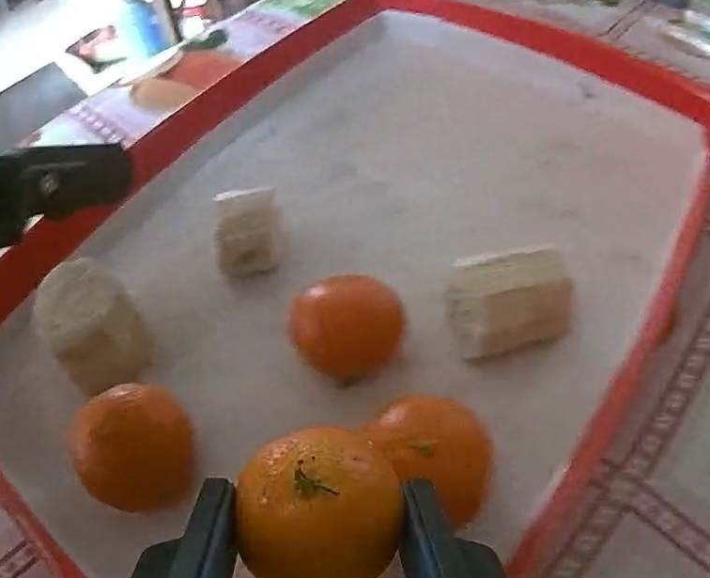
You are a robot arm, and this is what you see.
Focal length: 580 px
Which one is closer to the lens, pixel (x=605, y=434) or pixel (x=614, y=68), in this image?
Pixel (x=605, y=434).
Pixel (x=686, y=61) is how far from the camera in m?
Approx. 0.290 m.
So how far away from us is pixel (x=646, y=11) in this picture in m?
Approx. 0.334 m.
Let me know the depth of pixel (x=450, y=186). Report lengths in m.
Approx. 0.228 m.
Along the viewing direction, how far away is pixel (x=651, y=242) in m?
Approx. 0.202 m.
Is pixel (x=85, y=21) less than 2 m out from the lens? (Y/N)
N.
